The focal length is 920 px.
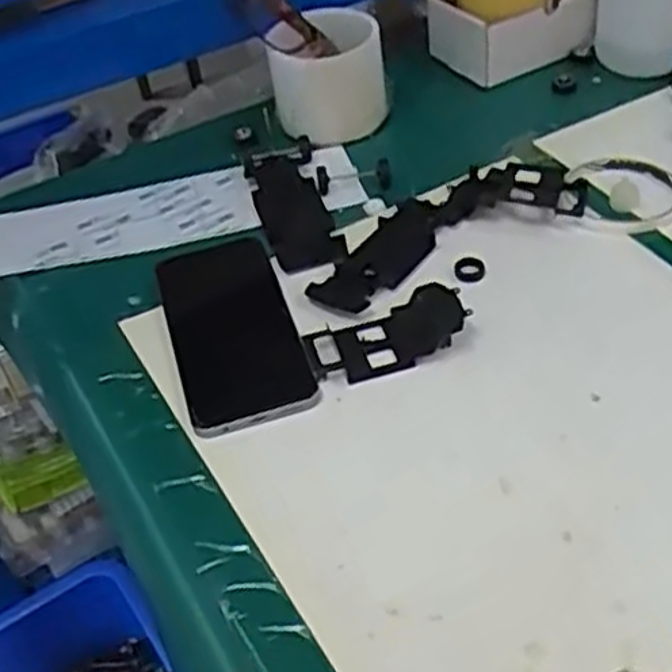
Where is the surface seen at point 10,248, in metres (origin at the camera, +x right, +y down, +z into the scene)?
(-0.225, -0.060, 0.652)

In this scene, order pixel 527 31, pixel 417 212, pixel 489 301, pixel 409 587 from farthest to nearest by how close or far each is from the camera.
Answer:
pixel 527 31, pixel 417 212, pixel 489 301, pixel 409 587

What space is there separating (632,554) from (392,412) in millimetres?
152

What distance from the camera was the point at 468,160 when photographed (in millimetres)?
669

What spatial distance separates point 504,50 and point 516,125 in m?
0.075

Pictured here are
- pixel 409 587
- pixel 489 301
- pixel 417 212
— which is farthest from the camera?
pixel 417 212

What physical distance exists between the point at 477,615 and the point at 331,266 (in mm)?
270

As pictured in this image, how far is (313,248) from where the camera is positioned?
624 millimetres

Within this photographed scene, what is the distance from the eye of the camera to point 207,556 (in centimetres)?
46.1

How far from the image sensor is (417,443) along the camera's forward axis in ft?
1.615

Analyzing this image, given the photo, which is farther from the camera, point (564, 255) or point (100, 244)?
point (100, 244)

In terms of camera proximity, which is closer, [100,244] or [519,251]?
[519,251]

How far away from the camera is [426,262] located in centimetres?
59.7

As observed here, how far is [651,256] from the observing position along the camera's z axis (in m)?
0.592

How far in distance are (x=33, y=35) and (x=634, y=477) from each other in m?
0.540

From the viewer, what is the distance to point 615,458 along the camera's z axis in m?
0.475

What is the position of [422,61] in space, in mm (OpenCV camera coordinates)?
(73, -232, 782)

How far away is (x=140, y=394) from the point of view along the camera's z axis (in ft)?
1.822

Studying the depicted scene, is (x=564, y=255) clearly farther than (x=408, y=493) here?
Yes

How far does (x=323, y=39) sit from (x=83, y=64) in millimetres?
185

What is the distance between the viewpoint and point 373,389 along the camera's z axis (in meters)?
0.533

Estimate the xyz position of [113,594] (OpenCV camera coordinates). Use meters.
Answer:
(-0.241, 0.281, 1.004)

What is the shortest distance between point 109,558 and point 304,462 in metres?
0.620
